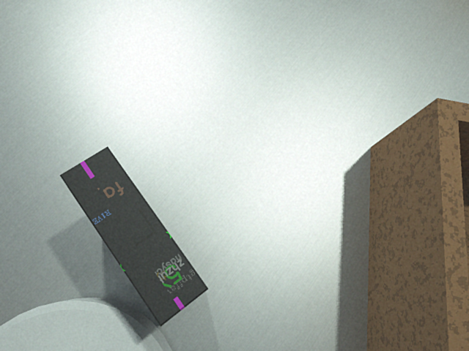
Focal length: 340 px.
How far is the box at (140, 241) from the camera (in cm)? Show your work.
Real span ≈ 8.1 cm
Opposite edges: (85, 159), (184, 307)
Span in pixels = √((184 − 85)² + (307 − 159)²) = 178 px
Depth = focal length × real span ÷ span in pixels = 340 × 8.1 ÷ 178 = 15.5 cm
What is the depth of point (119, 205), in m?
0.15
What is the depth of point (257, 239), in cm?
23.1
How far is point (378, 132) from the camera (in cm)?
26.4
